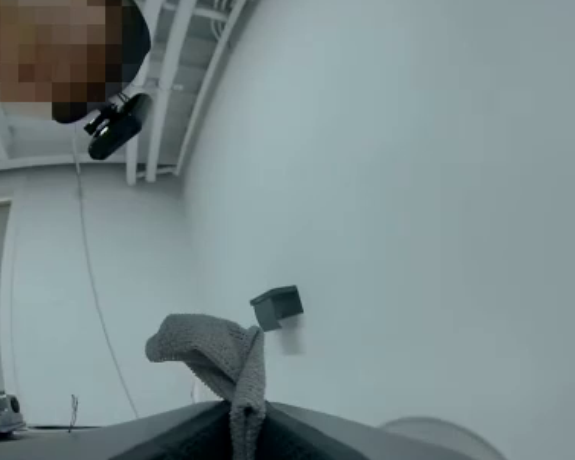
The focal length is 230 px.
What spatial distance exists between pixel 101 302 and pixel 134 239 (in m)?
0.639

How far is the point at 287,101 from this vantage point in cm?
95.7

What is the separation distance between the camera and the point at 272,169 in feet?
3.371

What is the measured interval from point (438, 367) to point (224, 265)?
120.9 cm

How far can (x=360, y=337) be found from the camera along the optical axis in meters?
0.622

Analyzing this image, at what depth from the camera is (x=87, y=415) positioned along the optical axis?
0.870 m

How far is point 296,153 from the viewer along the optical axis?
906 millimetres

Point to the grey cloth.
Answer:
(237,398)

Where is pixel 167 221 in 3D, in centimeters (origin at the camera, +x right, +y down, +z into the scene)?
(-114.3, -11.9, 205.9)

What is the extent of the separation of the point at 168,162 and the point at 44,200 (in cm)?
131.4

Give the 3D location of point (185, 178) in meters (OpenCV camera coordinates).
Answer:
(-0.993, -0.544, 2.200)

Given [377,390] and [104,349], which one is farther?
[104,349]

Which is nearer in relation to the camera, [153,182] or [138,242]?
[138,242]

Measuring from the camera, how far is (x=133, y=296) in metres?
1.539

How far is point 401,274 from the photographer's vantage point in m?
0.559

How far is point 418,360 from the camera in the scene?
1.584ft

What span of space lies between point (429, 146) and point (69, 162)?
2.743 m

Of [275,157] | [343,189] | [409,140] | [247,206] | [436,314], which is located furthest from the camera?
[247,206]
